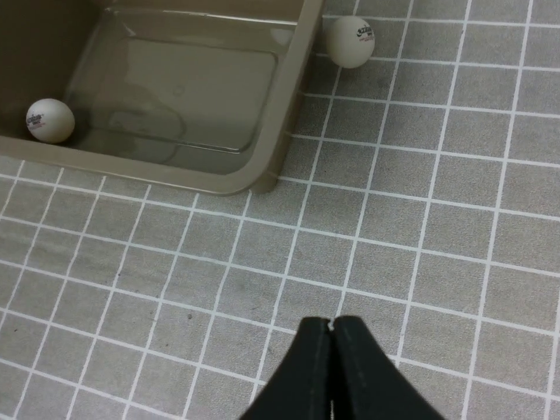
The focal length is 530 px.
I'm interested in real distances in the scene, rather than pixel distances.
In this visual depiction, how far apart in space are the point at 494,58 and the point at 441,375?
0.246 m

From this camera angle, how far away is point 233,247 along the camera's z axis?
16.91 inches

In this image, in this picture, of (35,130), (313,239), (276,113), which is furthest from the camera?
(35,130)

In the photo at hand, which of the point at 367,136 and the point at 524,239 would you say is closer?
the point at 524,239

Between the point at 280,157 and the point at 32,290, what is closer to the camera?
the point at 280,157

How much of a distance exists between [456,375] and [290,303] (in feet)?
0.418

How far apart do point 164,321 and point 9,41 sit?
26.6cm

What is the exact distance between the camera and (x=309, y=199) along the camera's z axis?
1.383 ft

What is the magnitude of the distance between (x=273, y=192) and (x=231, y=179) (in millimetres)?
104

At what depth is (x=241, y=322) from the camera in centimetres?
40.5

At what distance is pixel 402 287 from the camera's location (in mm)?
375

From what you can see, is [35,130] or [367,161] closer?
[367,161]

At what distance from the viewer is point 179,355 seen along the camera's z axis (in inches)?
16.26

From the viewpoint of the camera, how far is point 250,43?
0.486 meters

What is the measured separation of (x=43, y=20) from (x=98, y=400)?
328 mm

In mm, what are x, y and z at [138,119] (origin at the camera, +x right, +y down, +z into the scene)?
(-130, -84, 502)

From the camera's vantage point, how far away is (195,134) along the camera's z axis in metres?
0.474

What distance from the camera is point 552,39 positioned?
0.399 meters

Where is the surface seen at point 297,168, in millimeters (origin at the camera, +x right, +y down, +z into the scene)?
(14, -34, 435)

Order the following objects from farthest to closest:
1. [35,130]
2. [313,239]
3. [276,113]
1. [35,130]
2. [313,239]
3. [276,113]

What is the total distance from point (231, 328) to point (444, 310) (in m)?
0.160

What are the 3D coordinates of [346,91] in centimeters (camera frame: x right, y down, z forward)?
(5.6, -9.9, 44.4)

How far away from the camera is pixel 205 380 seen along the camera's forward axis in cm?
39.9
